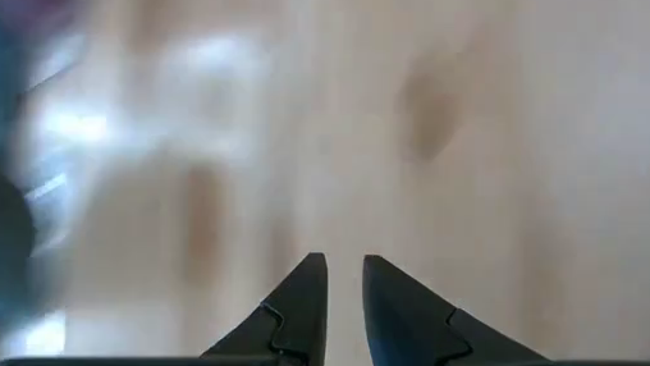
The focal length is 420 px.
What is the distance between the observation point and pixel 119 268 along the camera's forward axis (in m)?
0.293

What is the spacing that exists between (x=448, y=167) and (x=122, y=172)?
10.24 inches

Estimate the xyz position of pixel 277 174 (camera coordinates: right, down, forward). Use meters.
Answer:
(-0.023, -0.004, 0.201)

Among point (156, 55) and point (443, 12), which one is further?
point (156, 55)

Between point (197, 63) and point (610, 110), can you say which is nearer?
point (610, 110)

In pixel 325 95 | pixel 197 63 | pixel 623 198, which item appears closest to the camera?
pixel 623 198

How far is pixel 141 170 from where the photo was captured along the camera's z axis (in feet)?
0.964

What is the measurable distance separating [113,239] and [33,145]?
11.5 centimetres

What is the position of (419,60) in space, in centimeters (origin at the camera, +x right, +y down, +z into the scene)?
(3.6, -4.6, 16.2)

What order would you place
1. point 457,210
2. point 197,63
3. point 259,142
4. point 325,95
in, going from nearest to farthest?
1. point 457,210
2. point 325,95
3. point 259,142
4. point 197,63

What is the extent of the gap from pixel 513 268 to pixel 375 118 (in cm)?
7.7

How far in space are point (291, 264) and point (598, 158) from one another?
122mm

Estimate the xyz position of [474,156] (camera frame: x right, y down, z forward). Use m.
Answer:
(0.050, -0.009, 0.141)

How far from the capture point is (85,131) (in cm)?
36.3

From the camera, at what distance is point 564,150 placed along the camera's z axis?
0.124 metres

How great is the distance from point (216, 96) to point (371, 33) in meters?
0.108

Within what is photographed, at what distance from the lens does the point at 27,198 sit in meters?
0.323

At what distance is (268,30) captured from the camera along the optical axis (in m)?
0.226

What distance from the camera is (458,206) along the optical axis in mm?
141

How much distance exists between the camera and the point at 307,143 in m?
0.192

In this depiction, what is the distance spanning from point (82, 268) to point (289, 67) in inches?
10.15

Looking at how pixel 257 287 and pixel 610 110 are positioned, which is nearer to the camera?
pixel 610 110

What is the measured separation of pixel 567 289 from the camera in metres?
0.116
